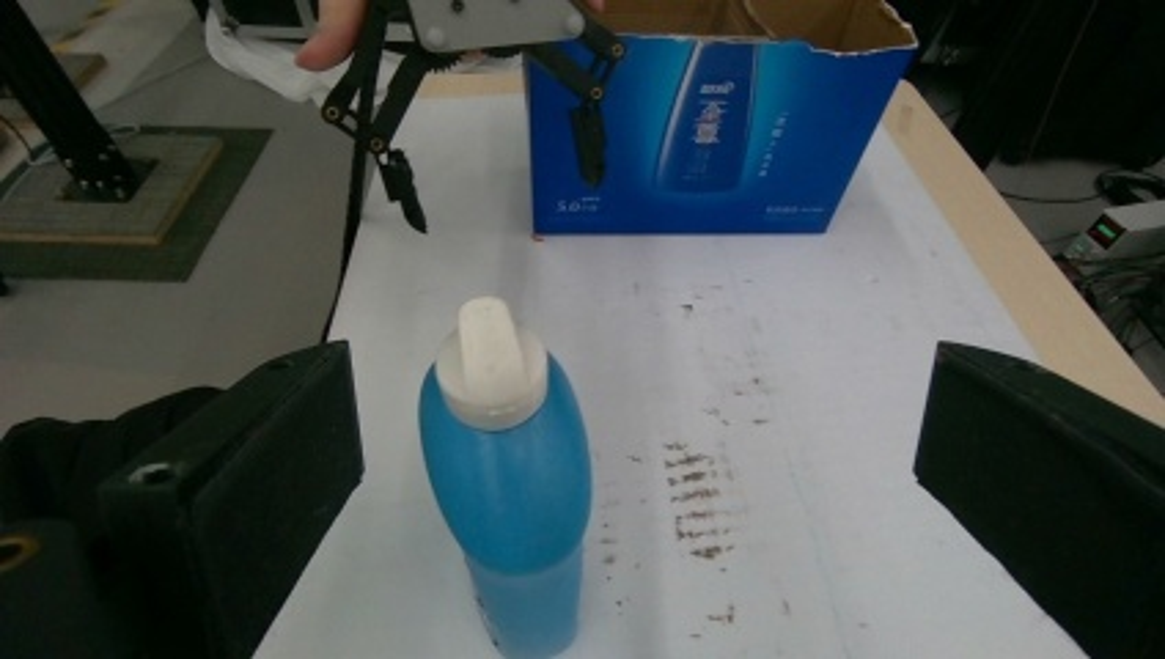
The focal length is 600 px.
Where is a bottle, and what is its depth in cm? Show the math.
Location: (509, 495)
Edge pixels: (434, 499), (590, 455)
Apparent size = sqrt((590 - 434)^2 + (499 - 455)^2) = 162 px
Actual size ≈ 5.1 cm
Distance = focal length * actual size / apparent size = 600 * 5.1 / 162 = 18.9 cm
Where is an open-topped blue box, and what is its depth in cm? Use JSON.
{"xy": [715, 130], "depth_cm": 41.6}
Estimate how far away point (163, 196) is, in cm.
146.6
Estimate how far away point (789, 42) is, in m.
0.369
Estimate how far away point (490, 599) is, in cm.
21.9
